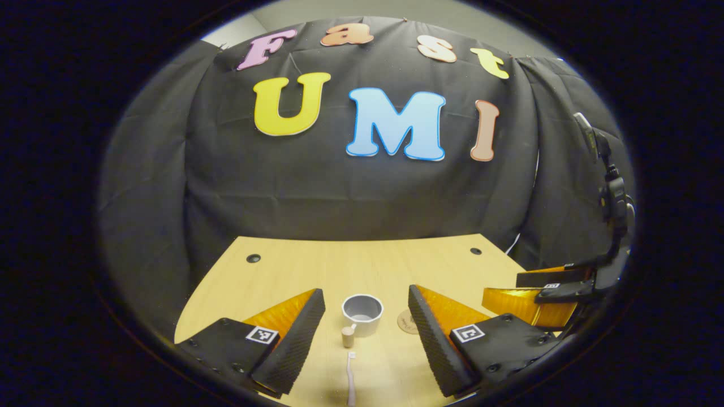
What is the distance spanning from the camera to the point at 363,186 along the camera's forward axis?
69.2 centimetres

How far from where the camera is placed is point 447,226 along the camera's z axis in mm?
755

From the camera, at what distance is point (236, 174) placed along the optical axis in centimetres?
66.3

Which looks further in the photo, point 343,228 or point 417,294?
point 343,228

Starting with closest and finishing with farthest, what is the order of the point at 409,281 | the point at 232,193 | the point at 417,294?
1. the point at 417,294
2. the point at 409,281
3. the point at 232,193

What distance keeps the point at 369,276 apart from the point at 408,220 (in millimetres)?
339

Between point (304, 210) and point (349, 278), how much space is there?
1.263 feet

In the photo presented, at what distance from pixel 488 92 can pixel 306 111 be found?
850 mm

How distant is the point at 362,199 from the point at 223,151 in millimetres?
724

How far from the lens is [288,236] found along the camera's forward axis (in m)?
0.761

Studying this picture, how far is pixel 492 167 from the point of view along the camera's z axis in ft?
2.157

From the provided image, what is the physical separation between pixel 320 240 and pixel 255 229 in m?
0.330

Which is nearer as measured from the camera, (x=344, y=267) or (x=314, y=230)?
(x=344, y=267)

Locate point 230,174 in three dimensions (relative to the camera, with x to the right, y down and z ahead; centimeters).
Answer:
(-61.4, -16.1, 66.1)

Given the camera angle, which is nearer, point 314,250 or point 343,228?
point 314,250

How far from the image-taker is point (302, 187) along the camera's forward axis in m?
0.693

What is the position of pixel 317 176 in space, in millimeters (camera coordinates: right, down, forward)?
(-174, -130, 678)

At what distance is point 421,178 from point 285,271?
62.1 centimetres

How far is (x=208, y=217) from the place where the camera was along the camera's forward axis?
0.712 meters

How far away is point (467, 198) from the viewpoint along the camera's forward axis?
71.0 centimetres

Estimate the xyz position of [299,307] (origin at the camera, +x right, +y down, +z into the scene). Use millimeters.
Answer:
(-43, 80, 99)

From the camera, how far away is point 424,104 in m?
0.574

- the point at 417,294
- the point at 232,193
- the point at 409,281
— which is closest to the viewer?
the point at 417,294
